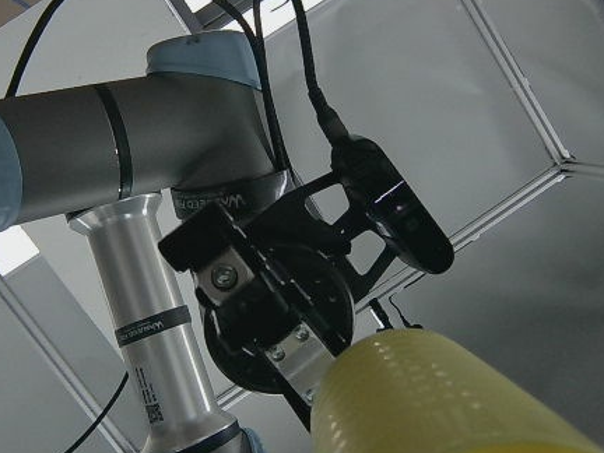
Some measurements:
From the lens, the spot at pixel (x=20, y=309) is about 53 in away.
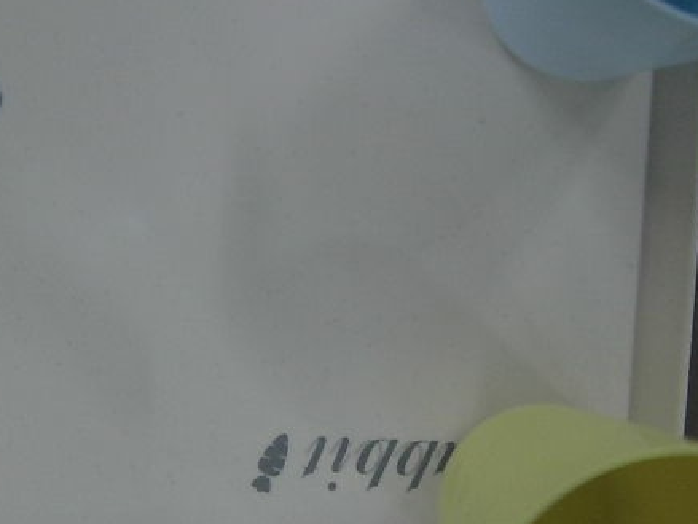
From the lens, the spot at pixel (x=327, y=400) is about 8 in away.
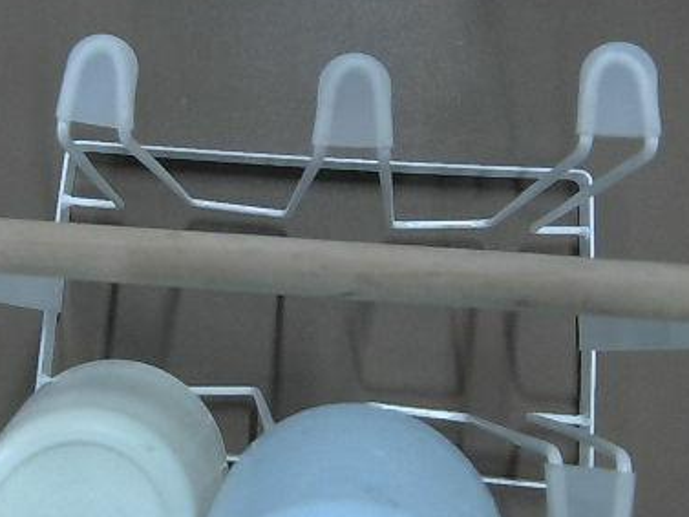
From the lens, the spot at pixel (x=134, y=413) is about 8 in away.
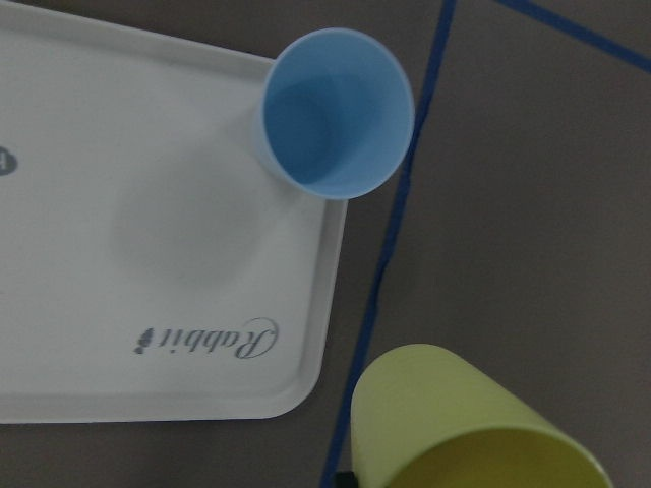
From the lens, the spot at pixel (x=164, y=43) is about 10 in away.
